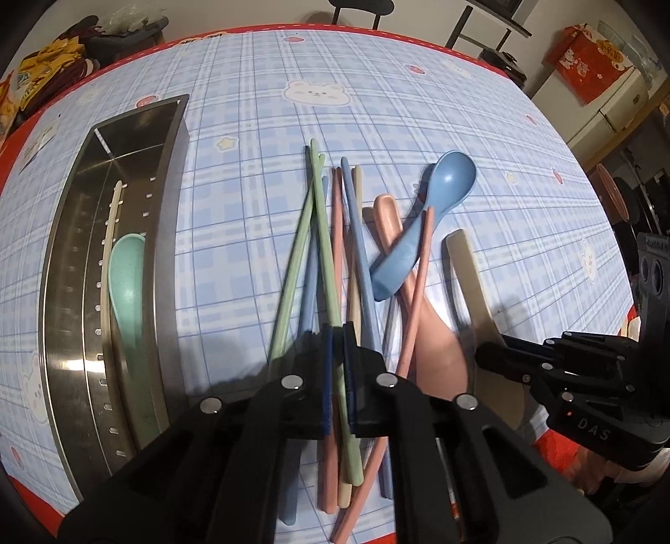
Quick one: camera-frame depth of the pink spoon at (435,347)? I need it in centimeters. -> approx. 13.1 cm
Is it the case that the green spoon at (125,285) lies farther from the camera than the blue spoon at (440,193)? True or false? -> false
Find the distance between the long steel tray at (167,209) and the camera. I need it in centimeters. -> approx. 11.8 cm
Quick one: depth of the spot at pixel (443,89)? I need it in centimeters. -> approx. 27.0 cm
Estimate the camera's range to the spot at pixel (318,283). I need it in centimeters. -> approx. 14.8 cm
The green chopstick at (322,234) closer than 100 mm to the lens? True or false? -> false
